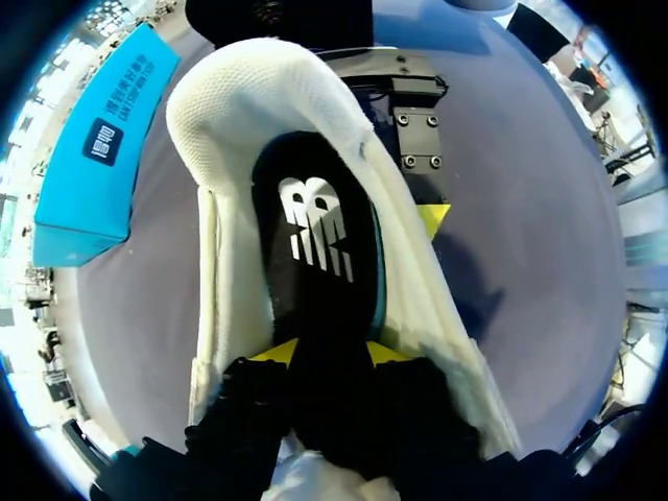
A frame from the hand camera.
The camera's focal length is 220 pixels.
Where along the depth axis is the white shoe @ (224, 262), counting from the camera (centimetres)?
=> 6.9 cm
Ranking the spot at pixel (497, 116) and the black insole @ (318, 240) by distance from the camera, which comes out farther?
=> The spot at pixel (497, 116)
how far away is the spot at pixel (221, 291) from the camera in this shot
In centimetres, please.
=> 6.9 cm
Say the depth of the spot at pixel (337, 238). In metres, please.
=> 0.106 m
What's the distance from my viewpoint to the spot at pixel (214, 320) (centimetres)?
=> 6.8 cm
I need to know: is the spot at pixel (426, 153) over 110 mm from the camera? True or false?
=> False
